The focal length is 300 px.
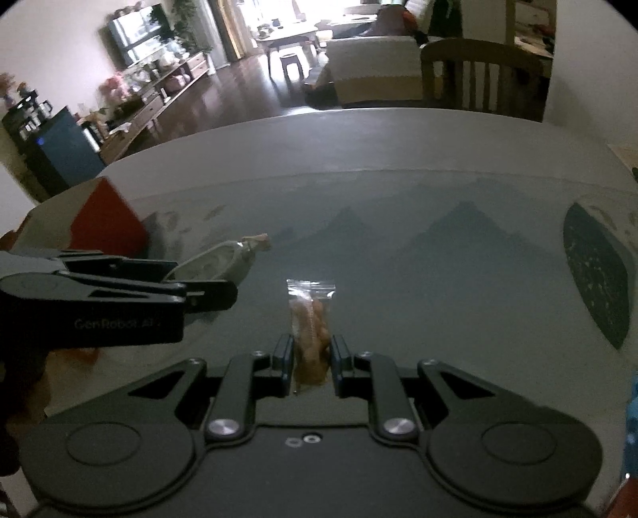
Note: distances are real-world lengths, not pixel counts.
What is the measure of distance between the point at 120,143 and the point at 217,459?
2979 millimetres

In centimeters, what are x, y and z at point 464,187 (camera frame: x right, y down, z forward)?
(17.5, -10.0, 30.3)

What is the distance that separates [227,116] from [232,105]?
0.261 meters

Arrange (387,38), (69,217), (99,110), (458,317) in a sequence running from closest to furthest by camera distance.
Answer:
(458,317) → (69,217) → (387,38) → (99,110)

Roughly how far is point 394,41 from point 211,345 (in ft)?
5.804

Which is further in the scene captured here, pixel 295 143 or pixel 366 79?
pixel 366 79

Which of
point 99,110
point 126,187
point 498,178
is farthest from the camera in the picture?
point 99,110

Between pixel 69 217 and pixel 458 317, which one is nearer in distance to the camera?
pixel 458 317

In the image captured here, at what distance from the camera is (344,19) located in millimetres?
2787

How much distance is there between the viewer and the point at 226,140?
476 millimetres

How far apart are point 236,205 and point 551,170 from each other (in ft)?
1.427

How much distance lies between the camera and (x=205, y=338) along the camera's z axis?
260mm

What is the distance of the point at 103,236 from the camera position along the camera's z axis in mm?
295

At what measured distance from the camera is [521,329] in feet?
0.667

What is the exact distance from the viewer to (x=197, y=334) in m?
0.265

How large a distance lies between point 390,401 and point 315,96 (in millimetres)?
2676

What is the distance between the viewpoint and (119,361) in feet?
0.866

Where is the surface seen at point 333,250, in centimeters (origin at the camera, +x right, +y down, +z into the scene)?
(1.8, -2.2, 28.8)

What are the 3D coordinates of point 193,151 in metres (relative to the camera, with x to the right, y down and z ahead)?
(-0.223, -0.225, 0.483)

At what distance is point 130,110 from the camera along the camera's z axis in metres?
2.282

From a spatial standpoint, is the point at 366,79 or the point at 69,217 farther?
the point at 366,79

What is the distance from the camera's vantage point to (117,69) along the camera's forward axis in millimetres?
2151

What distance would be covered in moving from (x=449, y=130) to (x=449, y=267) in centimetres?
25.1
